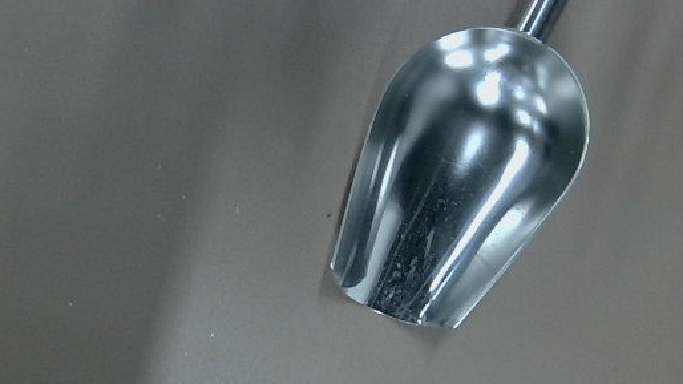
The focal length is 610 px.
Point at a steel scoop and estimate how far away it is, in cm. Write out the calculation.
Location: (468, 199)
Endpoints: (412, 58), (586, 145)
Size in the image = sqrt((586 - 412)^2 + (145 - 58)^2) = 195 px
Real size ≈ 8.8 cm
Depth = focal length * real size / size in the image = 610 * 8.8 / 195 = 27.5 cm
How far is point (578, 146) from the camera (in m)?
0.277
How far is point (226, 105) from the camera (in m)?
0.303
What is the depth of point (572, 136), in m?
0.278
